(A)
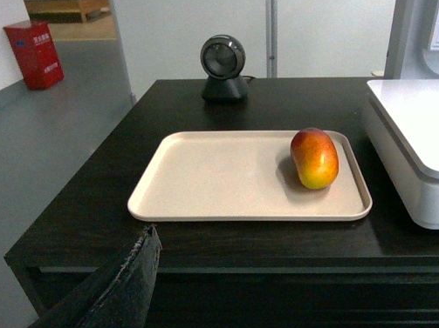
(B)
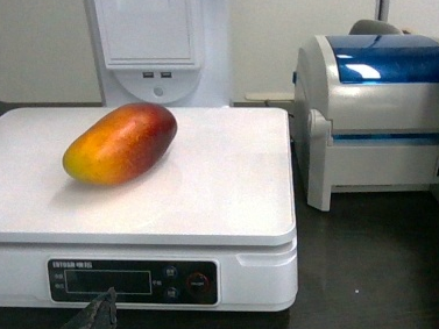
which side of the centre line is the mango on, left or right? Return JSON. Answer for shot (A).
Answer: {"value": "right"}
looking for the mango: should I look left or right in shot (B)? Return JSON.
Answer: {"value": "left"}
